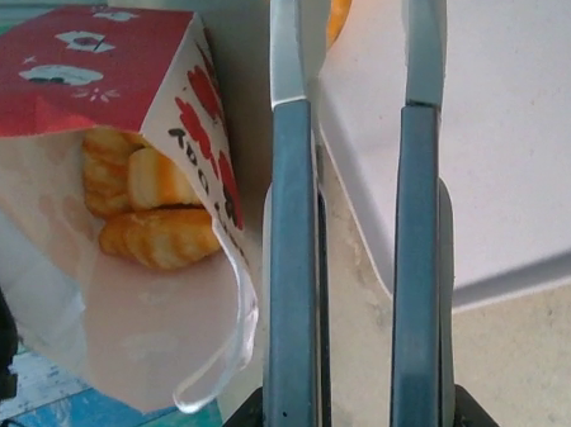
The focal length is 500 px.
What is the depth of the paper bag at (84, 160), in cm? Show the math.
True size: about 29.8 cm
Opposite edges: (56, 9), (131, 405)
Size in the image = sqrt((131 - 56)^2 + (405 - 9)^2) = 403 px
Depth = focal length * true size / size in the image = 500 * 29.8 / 403 = 37.0 cm
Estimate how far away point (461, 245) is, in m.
0.24
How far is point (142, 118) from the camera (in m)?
0.24
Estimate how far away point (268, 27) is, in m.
0.35
